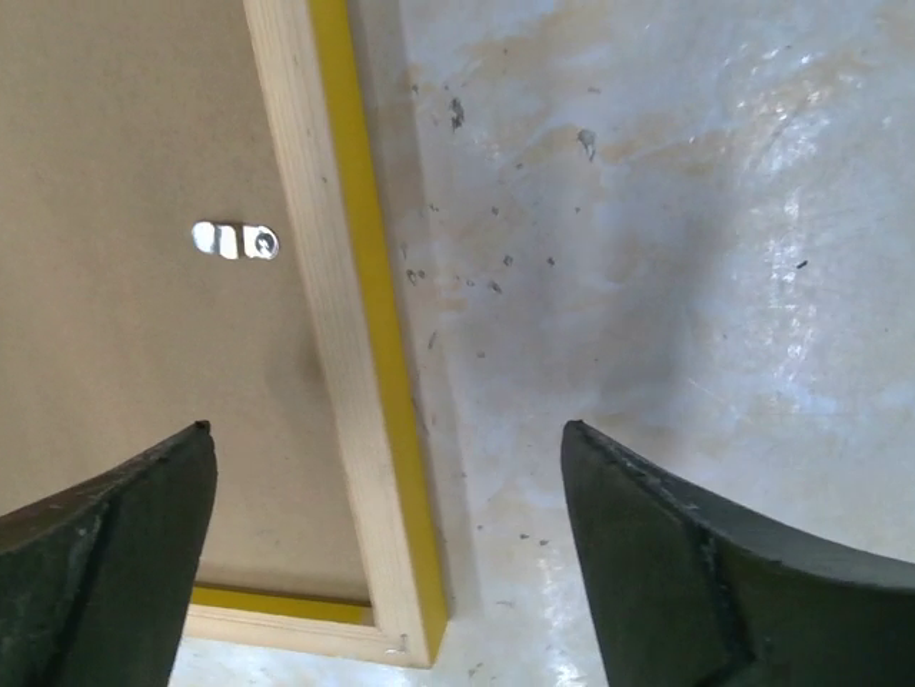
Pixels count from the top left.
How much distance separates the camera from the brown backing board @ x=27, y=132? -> Roughly 0.175 metres from the viewpoint.
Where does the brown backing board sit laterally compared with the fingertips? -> My estimate is 0.103 metres left.
